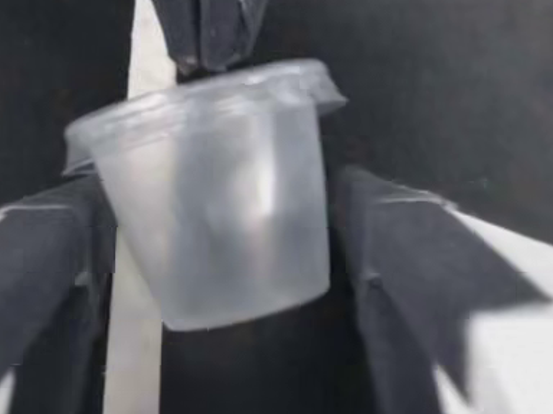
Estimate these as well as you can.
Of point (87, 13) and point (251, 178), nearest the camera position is point (251, 178).
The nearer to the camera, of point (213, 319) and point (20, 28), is point (213, 319).
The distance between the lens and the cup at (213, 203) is 12.3 cm.
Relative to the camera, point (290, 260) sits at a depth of 12.9 cm.
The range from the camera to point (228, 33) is 13.5 cm.
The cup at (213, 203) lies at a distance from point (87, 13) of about 6.3 cm.
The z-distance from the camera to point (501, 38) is 17.7 cm.
